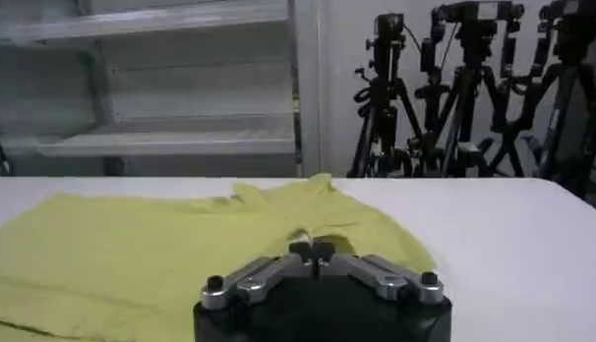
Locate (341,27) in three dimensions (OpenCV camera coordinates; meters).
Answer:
(0.177, -0.579, 1.320)

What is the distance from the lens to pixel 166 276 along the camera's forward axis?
30.2 cm

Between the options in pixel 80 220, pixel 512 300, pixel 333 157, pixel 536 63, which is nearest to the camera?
pixel 512 300

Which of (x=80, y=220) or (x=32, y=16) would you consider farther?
(x=32, y=16)

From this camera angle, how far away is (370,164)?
1010mm

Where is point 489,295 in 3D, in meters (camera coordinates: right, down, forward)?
(0.152, 0.099, 0.252)

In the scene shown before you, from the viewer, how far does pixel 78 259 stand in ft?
1.104

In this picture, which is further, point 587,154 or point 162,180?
point 587,154

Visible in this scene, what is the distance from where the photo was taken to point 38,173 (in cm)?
112.4

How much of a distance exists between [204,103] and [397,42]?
0.816 metres

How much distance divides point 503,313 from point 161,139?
1.060 metres

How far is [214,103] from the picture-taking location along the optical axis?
133.6cm

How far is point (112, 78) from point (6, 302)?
4.271ft

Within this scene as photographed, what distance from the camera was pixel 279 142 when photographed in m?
0.947

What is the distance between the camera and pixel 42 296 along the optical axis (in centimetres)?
28.6

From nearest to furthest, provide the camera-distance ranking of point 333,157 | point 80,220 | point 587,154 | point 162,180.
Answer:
1. point 80,220
2. point 162,180
3. point 587,154
4. point 333,157

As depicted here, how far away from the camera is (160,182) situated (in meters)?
0.536

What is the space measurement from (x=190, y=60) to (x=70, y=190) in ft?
2.932

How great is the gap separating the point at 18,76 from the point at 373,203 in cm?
123.9

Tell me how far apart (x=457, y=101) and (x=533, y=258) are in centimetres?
81.9

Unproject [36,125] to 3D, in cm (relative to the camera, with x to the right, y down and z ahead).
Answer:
(-88.8, -15.5, 111.6)

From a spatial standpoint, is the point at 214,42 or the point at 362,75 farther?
the point at 214,42

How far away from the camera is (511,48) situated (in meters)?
1.016
